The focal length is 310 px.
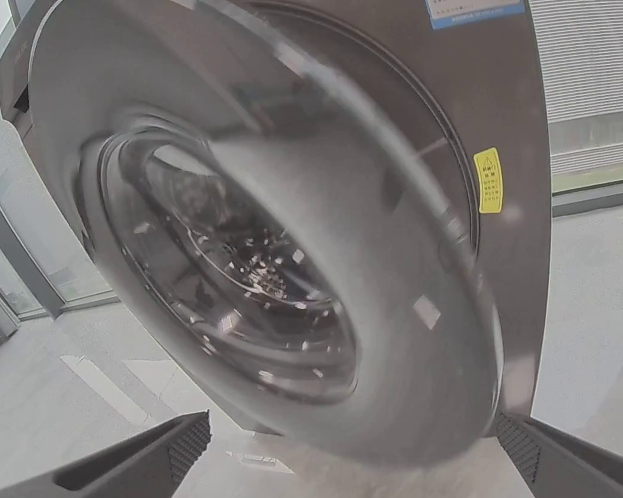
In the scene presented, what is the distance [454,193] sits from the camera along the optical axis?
9.34 inches

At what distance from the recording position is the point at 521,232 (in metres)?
0.232

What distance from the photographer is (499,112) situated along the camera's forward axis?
19.0 centimetres

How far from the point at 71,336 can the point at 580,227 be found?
259.2 cm

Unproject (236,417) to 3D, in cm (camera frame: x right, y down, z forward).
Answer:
(-16.6, 35.9, 61.3)

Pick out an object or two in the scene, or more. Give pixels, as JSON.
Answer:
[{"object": "door", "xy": [247, 194]}]

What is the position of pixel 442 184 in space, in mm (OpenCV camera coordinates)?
(105, -54, 238)

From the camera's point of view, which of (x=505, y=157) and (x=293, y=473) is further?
(x=293, y=473)

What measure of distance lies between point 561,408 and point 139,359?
1350 millimetres

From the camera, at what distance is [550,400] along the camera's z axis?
439mm

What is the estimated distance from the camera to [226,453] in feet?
2.084

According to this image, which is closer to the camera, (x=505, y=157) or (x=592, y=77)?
(x=505, y=157)

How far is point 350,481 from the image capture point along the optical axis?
48.5cm

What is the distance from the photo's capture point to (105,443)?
788mm

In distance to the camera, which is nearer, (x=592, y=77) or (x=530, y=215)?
(x=530, y=215)

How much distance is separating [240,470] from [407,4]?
2.619 feet

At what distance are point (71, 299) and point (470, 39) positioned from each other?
9.102 ft

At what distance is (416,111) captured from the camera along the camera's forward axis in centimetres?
21.3
